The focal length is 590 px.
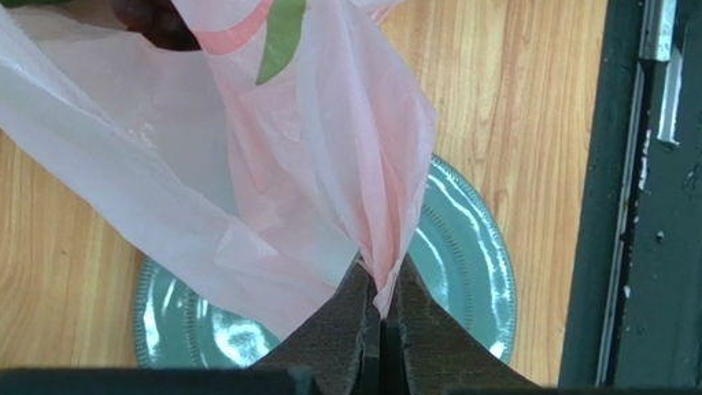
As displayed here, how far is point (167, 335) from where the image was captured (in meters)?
0.338

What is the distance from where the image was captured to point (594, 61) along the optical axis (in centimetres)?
38.0

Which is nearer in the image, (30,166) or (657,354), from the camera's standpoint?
(30,166)

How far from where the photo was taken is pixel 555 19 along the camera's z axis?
0.377 meters

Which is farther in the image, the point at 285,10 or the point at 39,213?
the point at 39,213

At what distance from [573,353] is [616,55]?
202 mm

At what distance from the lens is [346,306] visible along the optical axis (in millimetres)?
104

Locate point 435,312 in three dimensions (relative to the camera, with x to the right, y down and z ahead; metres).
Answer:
(0.015, 0.020, 0.102)

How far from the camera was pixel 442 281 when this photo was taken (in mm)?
360

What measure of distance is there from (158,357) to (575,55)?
1.034 feet

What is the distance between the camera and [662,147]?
15.12 inches

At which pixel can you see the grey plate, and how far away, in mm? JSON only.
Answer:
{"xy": [468, 268], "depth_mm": 357}

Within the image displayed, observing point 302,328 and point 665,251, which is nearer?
point 302,328

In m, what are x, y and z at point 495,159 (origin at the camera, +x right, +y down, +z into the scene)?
(0.093, -0.024, 0.373)

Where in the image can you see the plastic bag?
(248, 146)

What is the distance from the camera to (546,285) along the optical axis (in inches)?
14.90

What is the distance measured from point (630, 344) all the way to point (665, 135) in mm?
143

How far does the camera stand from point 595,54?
38.0 cm

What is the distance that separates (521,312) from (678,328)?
0.368 ft
